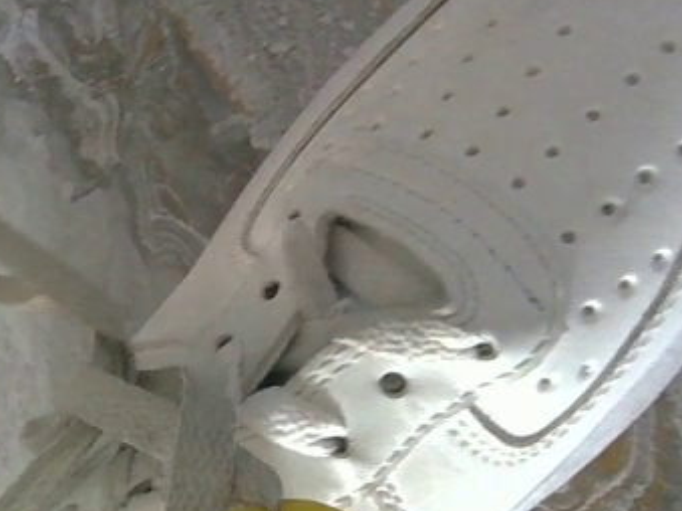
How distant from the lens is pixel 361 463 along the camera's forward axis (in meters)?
0.121

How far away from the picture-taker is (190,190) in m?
0.231

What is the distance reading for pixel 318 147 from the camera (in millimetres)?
149

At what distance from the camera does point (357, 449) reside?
0.120m

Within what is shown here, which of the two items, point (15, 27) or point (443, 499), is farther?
point (15, 27)

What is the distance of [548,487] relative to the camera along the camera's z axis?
0.147 metres

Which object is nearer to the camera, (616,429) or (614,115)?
(614,115)

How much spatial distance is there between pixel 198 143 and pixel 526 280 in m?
0.139

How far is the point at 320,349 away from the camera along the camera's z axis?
0.396ft

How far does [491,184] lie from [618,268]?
0.073 ft

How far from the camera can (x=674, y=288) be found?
12.5cm

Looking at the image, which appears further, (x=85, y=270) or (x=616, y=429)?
(x=85, y=270)

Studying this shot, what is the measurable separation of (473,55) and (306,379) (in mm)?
61

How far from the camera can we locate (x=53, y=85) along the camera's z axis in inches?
10.34

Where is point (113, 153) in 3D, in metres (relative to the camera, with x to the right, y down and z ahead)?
(-0.073, -0.033, 0.247)

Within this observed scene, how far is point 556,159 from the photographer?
0.400 feet

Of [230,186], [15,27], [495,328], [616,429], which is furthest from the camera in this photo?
[15,27]

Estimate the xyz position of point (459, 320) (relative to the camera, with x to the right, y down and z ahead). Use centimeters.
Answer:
(1.7, 0.9, 11.4)

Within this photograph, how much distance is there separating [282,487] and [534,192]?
0.058 m

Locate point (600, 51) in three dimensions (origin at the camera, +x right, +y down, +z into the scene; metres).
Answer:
(0.040, -0.032, 0.125)

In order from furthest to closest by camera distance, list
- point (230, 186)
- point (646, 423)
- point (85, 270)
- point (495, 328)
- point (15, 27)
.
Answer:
point (15, 27) → point (85, 270) → point (230, 186) → point (646, 423) → point (495, 328)

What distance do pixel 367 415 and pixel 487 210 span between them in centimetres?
3.6

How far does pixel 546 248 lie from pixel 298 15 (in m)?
0.129
